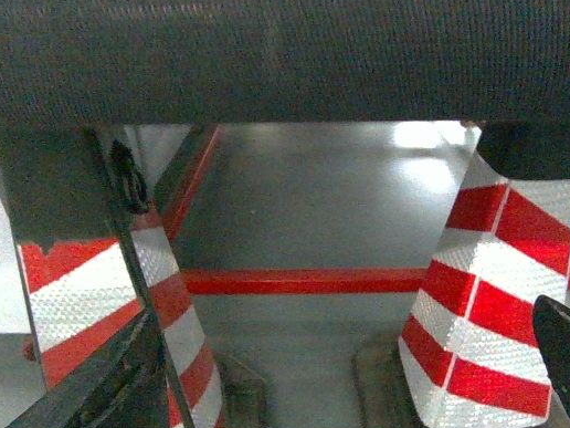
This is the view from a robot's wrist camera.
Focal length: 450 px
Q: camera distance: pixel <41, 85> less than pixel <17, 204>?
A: Yes
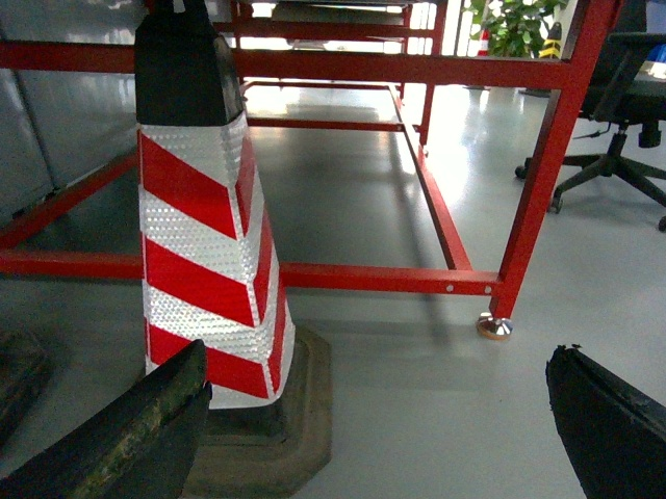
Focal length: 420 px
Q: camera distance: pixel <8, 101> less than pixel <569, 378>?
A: No
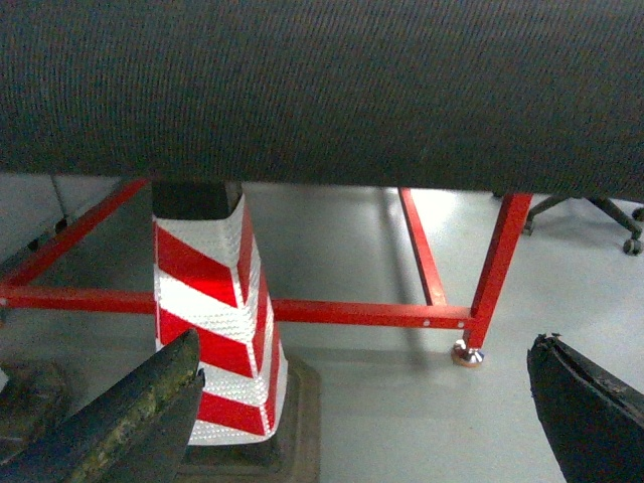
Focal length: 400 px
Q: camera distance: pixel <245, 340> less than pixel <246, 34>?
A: No
